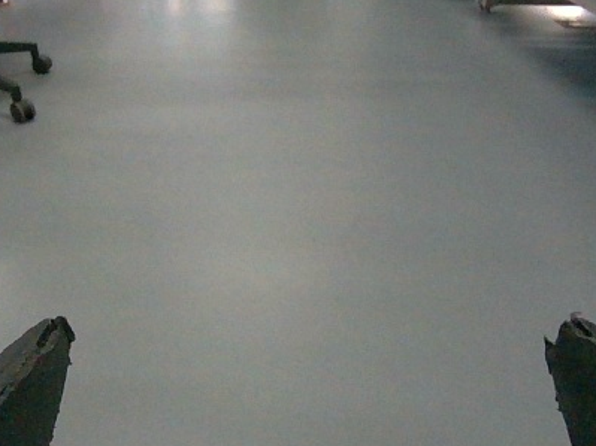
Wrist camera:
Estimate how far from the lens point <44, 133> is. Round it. 146 cm
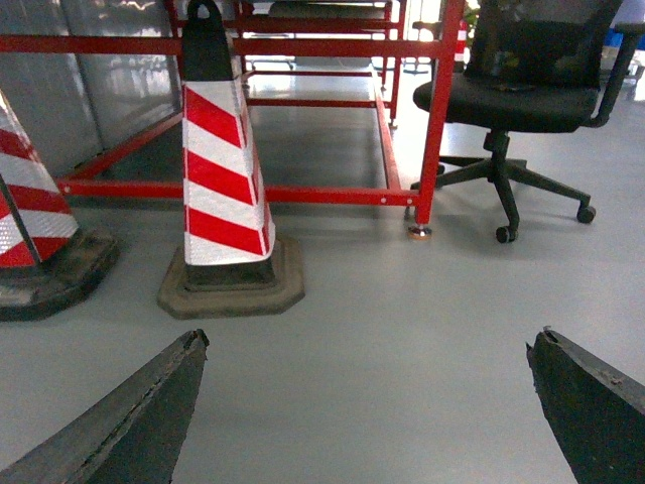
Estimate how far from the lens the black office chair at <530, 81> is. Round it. 139 cm
